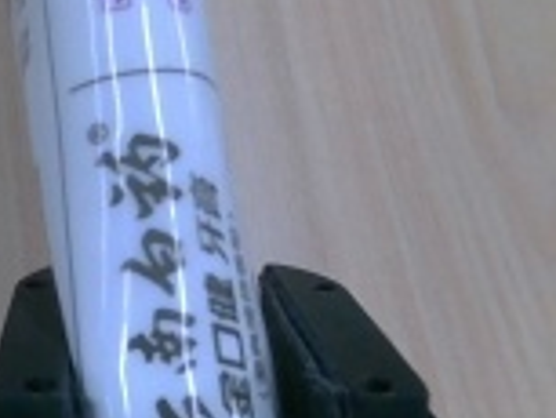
camera depth of pixel (525, 230): 18 cm
camera depth of pixel (19, 107): 14 cm
camera depth of pixel (325, 125): 17 cm
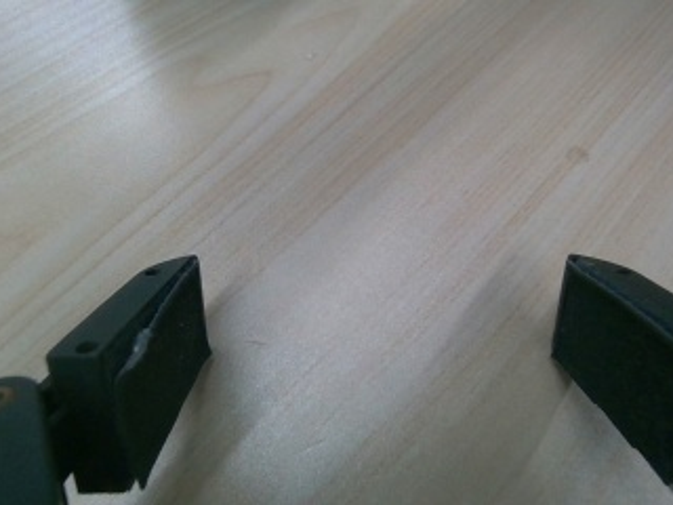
camera depth of pixel (610, 19): 15 cm
camera depth of pixel (415, 388): 10 cm
camera depth of pixel (219, 207): 12 cm
